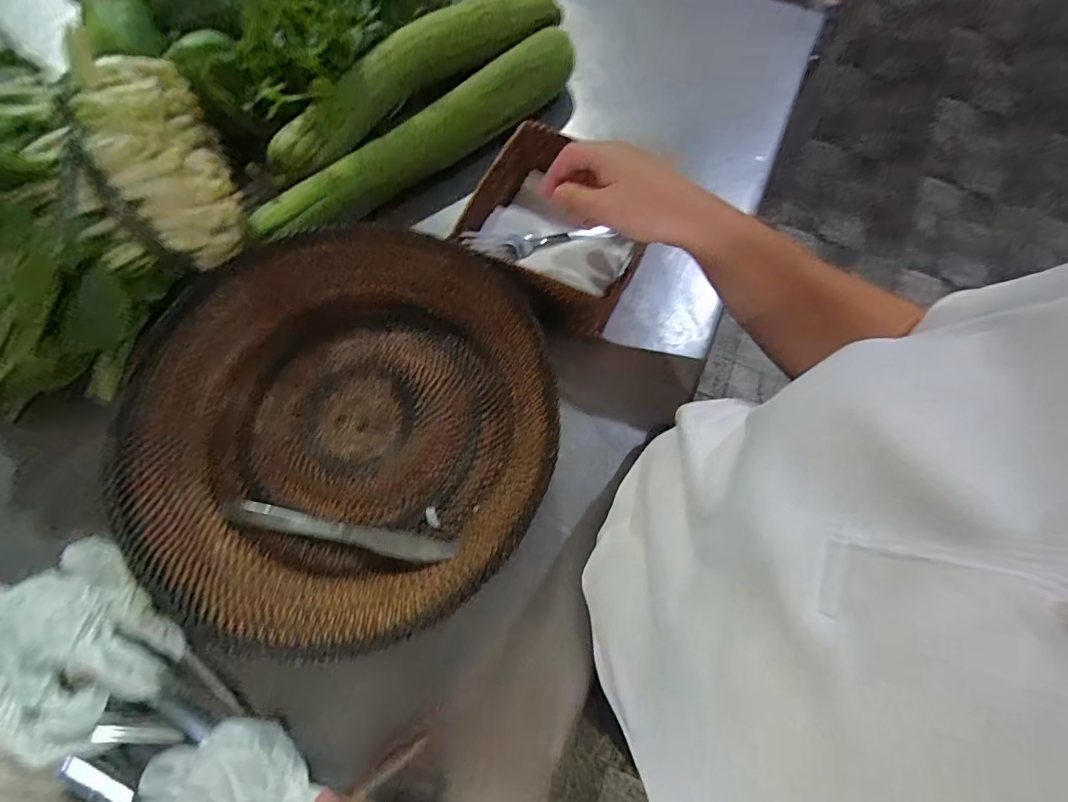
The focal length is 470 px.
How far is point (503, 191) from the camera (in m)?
0.405
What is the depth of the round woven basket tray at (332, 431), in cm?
37.4
